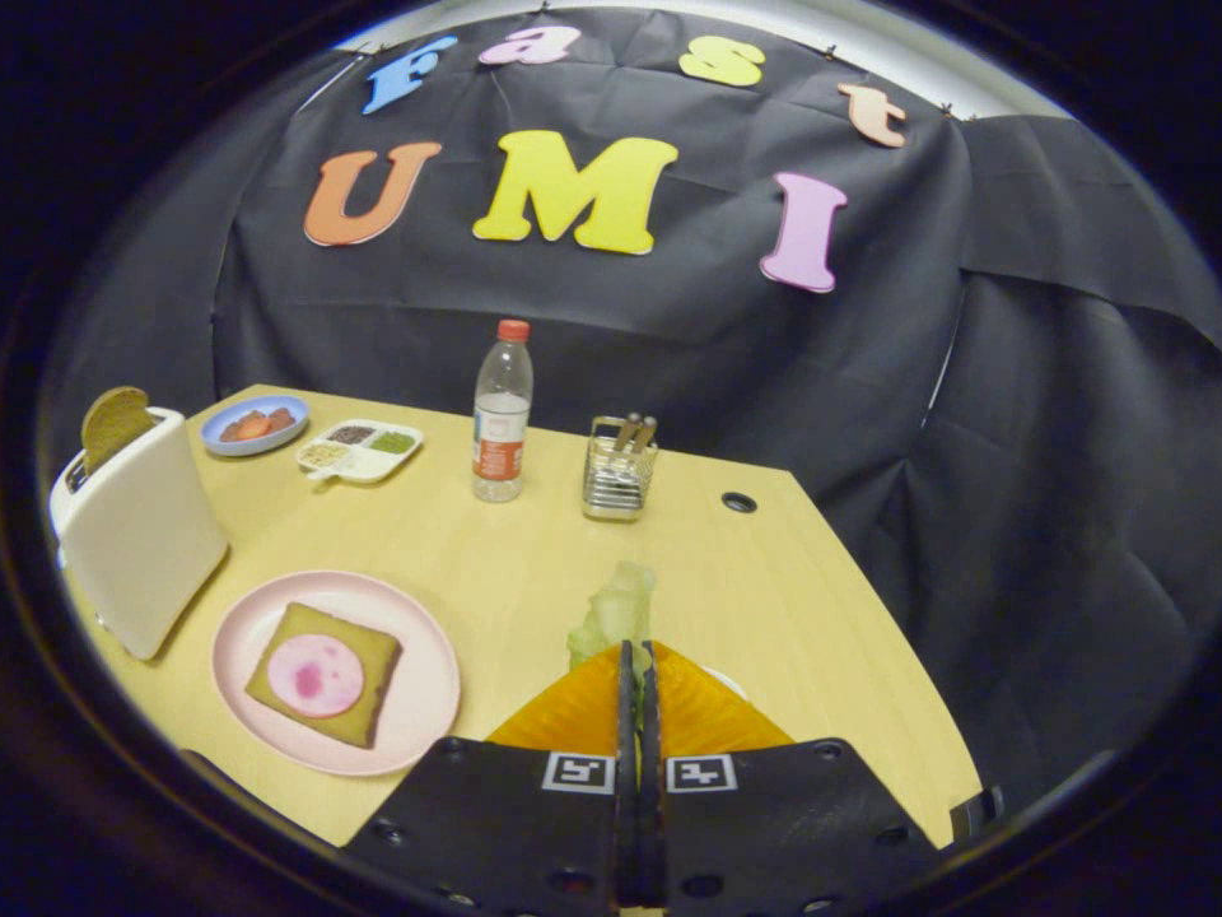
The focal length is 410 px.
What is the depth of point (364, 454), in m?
0.46
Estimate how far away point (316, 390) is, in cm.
66.5
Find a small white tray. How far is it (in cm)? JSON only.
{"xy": [369, 466], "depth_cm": 43.8}
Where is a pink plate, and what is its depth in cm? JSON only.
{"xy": [353, 596], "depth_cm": 25.3}
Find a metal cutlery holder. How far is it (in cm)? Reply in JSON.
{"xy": [619, 469], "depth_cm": 47.1}
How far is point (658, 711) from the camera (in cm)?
9.2
